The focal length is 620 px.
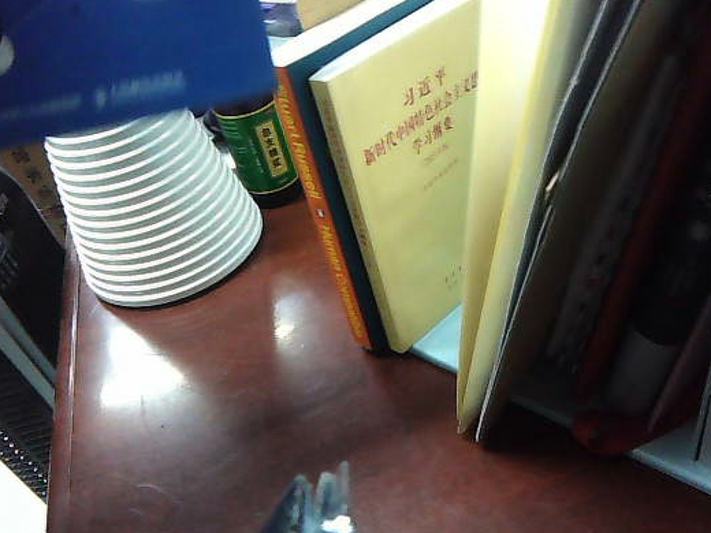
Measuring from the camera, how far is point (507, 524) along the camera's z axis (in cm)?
34.3

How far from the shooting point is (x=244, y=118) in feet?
1.87

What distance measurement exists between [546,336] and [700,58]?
0.20 metres

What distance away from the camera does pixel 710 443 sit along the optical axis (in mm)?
321

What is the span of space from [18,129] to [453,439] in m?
0.29

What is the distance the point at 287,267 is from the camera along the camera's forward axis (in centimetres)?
55.5

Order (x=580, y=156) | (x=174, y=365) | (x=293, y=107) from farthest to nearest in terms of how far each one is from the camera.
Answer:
(x=174, y=365) > (x=293, y=107) > (x=580, y=156)

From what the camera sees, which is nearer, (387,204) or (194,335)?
(387,204)

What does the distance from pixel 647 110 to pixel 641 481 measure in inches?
8.17

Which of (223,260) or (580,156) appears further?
(223,260)

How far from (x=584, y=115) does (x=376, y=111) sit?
0.17 meters

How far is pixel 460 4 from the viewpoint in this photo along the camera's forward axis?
0.35 metres

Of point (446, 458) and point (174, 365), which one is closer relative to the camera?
point (446, 458)

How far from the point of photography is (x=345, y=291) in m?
0.42

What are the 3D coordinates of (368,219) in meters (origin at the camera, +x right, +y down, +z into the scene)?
(0.008, -0.028, 0.369)

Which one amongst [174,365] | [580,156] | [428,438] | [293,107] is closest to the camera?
[580,156]

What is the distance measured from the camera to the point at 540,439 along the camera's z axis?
37.6cm

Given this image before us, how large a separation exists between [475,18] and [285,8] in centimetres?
51.2

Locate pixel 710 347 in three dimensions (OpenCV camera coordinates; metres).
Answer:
(0.170, 0.039, 0.298)

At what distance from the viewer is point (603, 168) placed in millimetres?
263

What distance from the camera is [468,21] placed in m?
0.35

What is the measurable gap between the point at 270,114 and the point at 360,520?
367 millimetres

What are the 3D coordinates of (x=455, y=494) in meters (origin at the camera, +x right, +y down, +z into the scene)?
(0.058, 0.131, 0.362)
